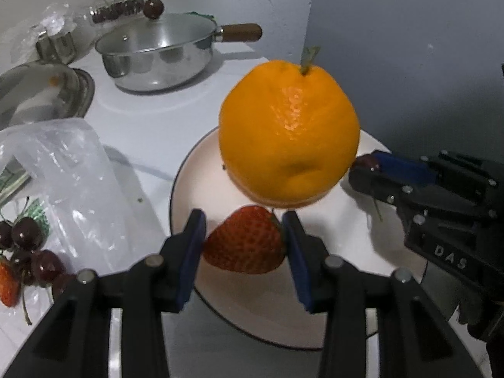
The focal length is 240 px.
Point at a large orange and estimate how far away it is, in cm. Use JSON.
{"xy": [287, 132], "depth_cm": 11.5}
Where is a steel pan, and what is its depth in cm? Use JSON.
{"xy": [155, 60], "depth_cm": 23.1}
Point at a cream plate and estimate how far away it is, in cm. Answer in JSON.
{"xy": [190, 187], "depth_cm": 15.5}
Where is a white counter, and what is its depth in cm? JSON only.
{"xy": [151, 125], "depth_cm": 23.4}
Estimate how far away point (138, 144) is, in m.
0.214
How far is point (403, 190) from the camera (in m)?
0.115
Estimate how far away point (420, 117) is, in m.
0.293
